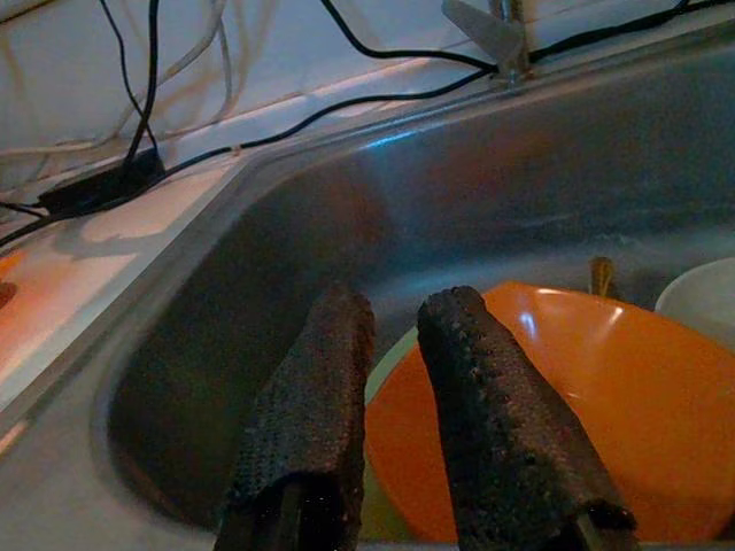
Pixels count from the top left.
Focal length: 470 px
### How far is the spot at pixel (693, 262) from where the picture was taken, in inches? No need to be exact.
about 15 in

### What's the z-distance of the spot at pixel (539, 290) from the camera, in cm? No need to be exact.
about 32 cm

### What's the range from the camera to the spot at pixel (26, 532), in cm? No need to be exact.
about 14 cm

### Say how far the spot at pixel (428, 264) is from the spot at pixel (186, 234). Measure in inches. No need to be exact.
about 9 in

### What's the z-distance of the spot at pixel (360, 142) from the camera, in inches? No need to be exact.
about 16 in

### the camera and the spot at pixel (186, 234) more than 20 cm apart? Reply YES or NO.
YES

